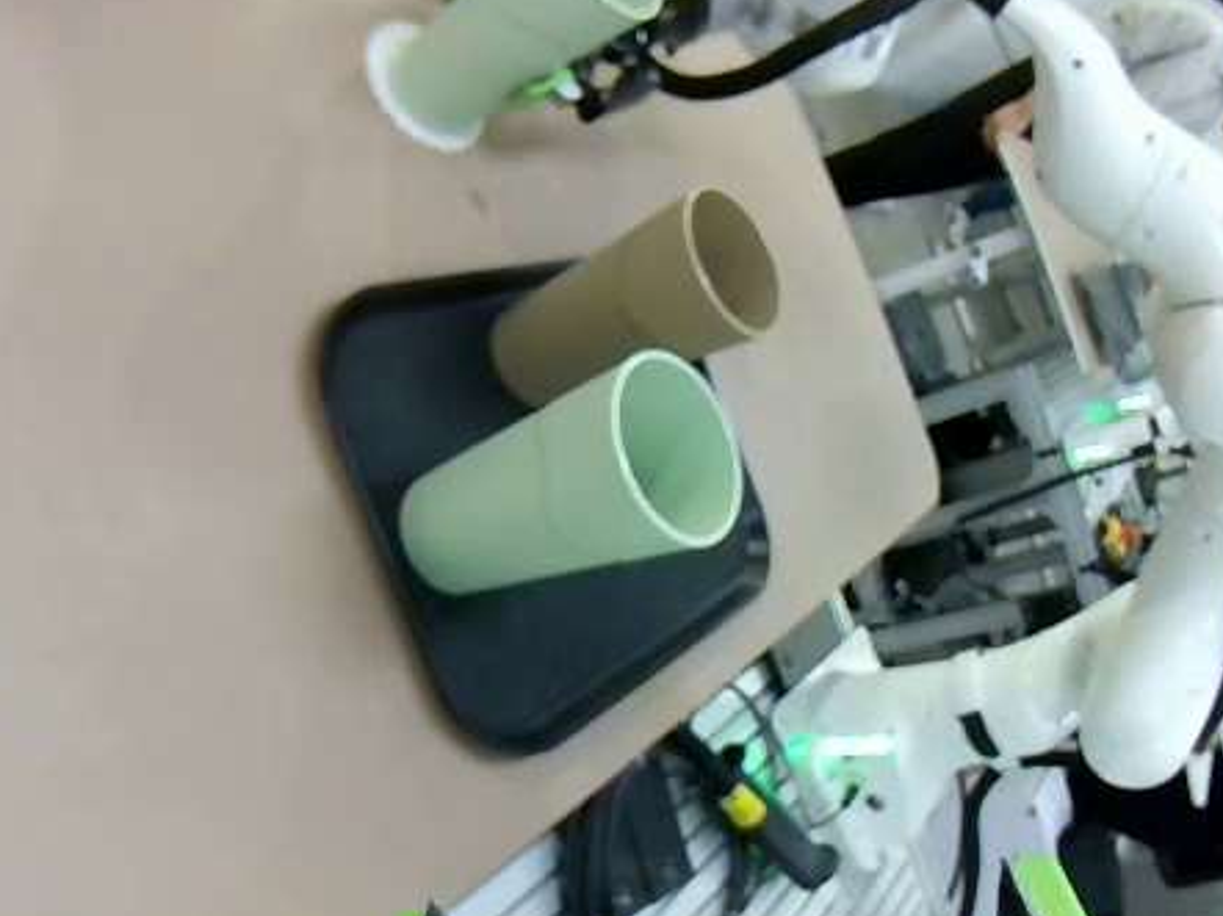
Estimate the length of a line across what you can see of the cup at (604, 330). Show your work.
True span ≈ 16.7 cm
Opposite edges: (508, 384), (762, 243)
Span in the image = √((762 − 508)² + (384 − 243)²) = 291 px
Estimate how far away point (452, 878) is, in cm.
47.1
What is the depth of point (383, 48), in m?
0.566
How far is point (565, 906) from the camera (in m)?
0.716
